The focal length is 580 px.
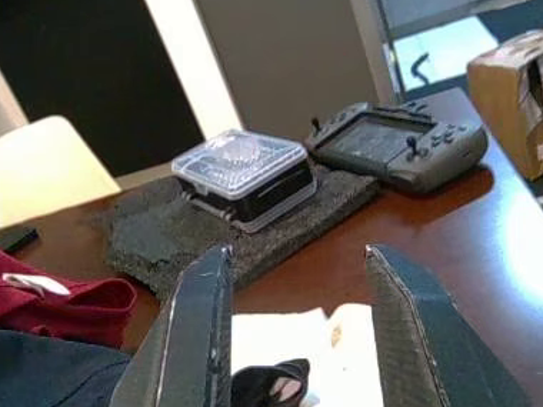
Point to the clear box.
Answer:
(240, 167)

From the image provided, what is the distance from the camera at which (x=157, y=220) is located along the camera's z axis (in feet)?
2.094

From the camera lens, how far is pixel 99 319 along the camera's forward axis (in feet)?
1.409

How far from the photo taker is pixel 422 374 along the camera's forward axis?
76 mm

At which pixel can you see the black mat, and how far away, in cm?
[225, 229], 57.3 cm

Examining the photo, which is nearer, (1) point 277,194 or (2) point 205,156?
(1) point 277,194

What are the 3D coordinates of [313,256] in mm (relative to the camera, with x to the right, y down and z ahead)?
(35, 47, 510)

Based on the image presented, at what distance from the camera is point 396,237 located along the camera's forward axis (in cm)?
48.9

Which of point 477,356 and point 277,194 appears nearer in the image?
point 477,356

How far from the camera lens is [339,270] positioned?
478mm

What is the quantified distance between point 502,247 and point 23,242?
2.045 feet

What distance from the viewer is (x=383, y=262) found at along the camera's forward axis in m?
0.101

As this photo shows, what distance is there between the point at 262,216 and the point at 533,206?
231 millimetres

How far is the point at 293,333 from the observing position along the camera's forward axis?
381 millimetres

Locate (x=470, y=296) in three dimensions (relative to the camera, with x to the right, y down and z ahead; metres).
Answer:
(0.133, 0.063, 0.396)

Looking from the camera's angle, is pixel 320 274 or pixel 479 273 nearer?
pixel 479 273

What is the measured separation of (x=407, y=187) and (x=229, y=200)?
0.163 metres

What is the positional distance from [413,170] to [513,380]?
0.453 m

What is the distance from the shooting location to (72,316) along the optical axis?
0.406m
